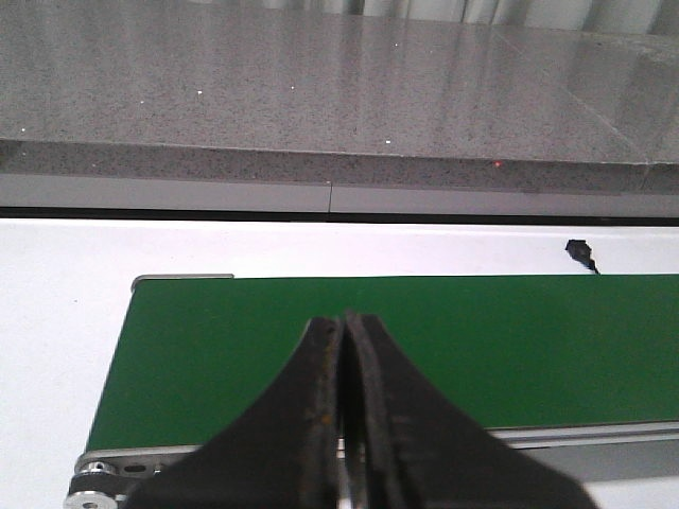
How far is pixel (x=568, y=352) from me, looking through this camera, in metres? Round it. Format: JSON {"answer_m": 0.40}
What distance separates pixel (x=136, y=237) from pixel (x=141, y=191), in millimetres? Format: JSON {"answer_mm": 53}
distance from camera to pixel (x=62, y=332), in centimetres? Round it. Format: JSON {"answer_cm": 46}
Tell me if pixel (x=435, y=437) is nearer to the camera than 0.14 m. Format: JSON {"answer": true}
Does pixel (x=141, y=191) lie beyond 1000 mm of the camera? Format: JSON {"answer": false}
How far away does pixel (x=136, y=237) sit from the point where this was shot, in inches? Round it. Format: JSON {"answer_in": 23}
